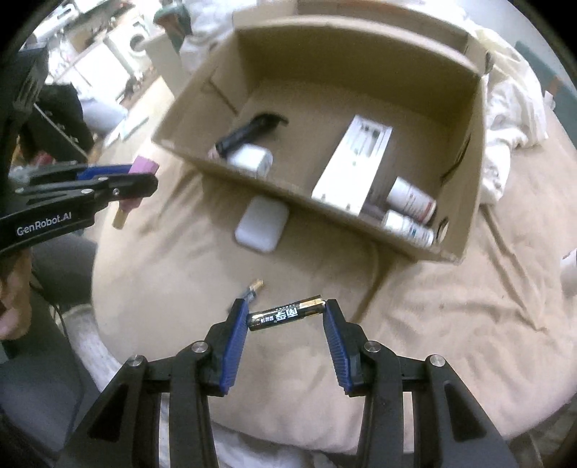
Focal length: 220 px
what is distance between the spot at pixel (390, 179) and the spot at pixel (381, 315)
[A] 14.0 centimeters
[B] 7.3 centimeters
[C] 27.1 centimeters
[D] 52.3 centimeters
A
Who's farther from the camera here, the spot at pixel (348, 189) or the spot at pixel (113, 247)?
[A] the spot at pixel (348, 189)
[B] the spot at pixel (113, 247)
B
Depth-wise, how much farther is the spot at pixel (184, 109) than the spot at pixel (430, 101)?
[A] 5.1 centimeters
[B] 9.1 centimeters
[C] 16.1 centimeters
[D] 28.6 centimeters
A
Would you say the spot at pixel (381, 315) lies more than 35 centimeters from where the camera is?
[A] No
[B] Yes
A
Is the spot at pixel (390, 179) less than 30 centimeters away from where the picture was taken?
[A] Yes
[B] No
A
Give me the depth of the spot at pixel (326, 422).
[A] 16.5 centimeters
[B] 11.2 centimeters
A
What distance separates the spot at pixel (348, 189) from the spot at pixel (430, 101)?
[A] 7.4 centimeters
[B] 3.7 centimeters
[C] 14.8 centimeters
C
